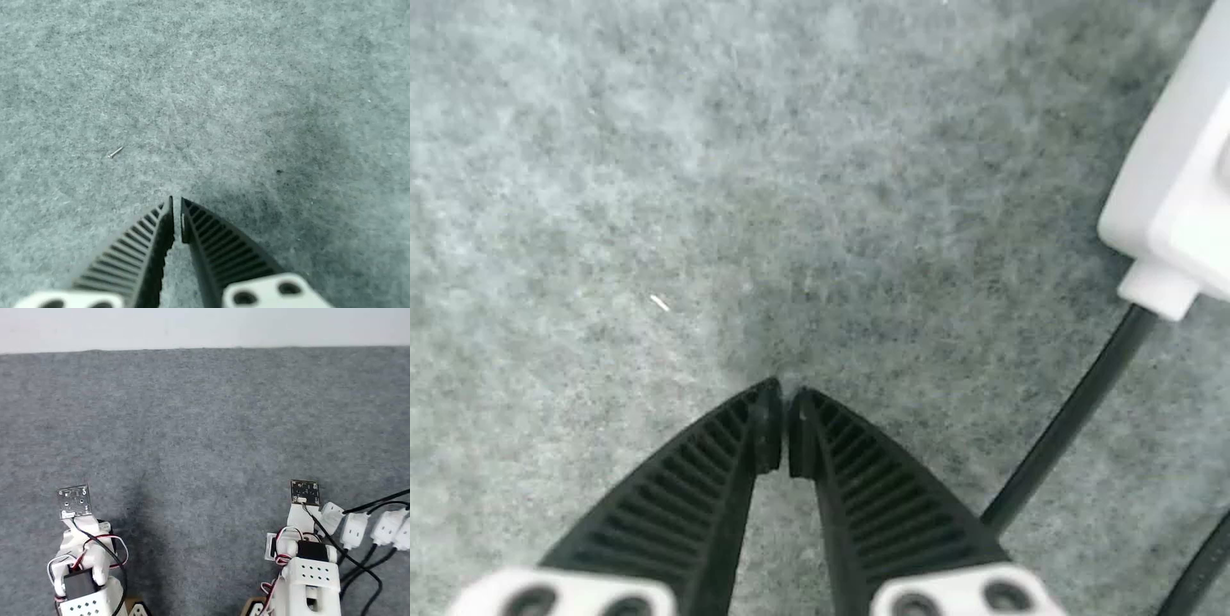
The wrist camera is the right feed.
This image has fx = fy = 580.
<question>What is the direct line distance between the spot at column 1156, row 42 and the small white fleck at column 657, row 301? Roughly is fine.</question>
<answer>Close to 4 inches.</answer>
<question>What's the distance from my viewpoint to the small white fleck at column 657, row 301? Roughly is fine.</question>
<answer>Depth: 5 inches.</answer>
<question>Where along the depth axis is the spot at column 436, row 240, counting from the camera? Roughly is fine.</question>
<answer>Its depth is about 5 inches.</answer>
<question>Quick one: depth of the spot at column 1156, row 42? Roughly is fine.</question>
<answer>Roughly 4 inches.</answer>
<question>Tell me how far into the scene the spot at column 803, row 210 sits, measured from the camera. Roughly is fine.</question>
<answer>About 4 inches.</answer>
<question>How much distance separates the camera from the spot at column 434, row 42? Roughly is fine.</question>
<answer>It's about 4 inches away.</answer>
